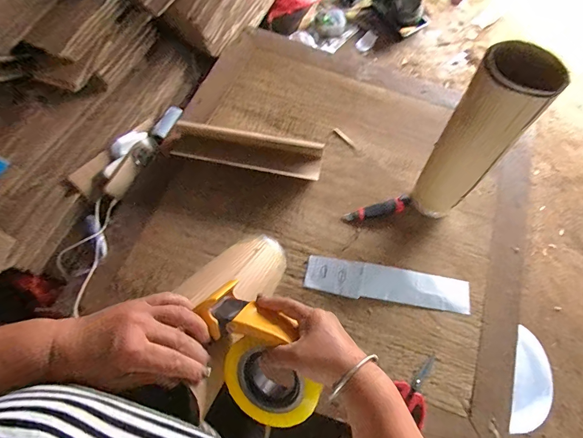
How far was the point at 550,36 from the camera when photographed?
1.88m

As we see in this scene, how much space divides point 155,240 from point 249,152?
1.027 feet

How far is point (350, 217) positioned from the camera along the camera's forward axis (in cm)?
84.6

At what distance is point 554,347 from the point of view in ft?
4.23

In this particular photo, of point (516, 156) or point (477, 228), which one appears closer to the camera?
point (477, 228)

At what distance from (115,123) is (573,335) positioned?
180.0 cm

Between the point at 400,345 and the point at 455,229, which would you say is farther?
the point at 455,229

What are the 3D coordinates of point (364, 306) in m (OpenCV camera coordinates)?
(0.170, 0.199, 0.760)

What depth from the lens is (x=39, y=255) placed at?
30.40 inches

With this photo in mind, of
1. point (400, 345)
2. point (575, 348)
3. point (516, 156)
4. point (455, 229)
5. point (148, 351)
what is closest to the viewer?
point (148, 351)

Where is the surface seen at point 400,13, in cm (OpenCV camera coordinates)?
(56.4, -105.4, 170.0)

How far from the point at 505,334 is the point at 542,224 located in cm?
107.6

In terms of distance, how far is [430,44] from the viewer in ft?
5.96

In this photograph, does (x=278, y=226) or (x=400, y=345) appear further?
(x=278, y=226)

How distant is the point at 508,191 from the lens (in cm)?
85.9

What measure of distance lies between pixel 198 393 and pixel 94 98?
2.383 ft

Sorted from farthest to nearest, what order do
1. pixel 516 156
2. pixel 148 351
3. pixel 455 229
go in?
pixel 516 156
pixel 455 229
pixel 148 351

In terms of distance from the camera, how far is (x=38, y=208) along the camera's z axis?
77.5 centimetres

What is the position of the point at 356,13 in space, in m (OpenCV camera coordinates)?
(0.360, -1.108, 1.810)

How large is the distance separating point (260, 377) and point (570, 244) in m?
1.72

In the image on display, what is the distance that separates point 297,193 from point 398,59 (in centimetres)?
135.1

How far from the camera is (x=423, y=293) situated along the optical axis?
2.457 feet

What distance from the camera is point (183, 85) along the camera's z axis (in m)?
1.01
